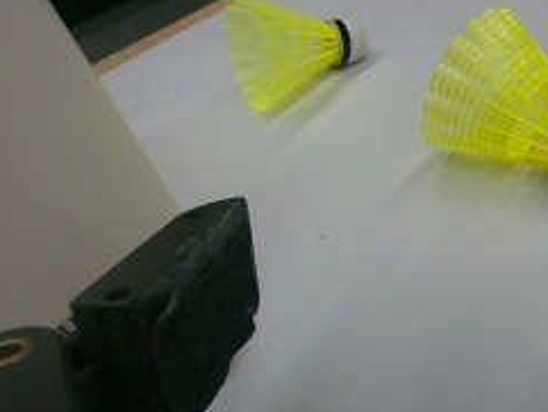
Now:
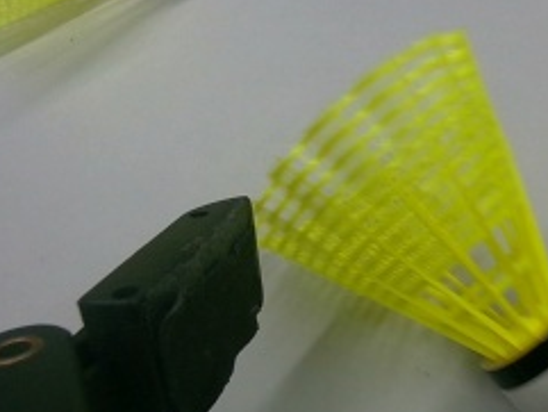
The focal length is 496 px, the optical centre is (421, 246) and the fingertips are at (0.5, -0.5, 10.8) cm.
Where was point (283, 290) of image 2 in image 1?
[437, 186]
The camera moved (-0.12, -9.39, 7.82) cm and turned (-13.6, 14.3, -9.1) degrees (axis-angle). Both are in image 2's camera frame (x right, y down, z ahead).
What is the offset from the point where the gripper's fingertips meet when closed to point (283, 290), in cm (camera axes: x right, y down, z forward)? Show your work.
Match in image 1: (437, 186)
Lens distortion: small
Corrected for the turn = (437, 186) rotated by (13.6, -14.3, 9.1) degrees = (329, 51)
Parallax in y = 51 - 290 = -239 px
Pixels from centre = 51 - 246 = -195 px
Depth = (focal length · move down - pixels from centre · move ahead) / parallax = (496 · (-9.39) - (-195) · 7.82) / (-239) = (-4657.44 - (-1524.9)) / (-239) = -3132.54 / (-239) = 13.1 cm
Right of the camera = (x - centre x) · depth / focal length = (283 - 421) · 13.1 / 496 = -3.6 cm
Down from the camera = (y - centre y) · depth / focal length = (290 - 246) · 13.1 / 496 = 1.2 cm
Offset = (right, down, depth) - fingertips = (-3.6, 1.2, 13.1) - (0.5, -0.5, 10.8) = (-4.1, 1.7, 2.3) cm
Between the fingers? no
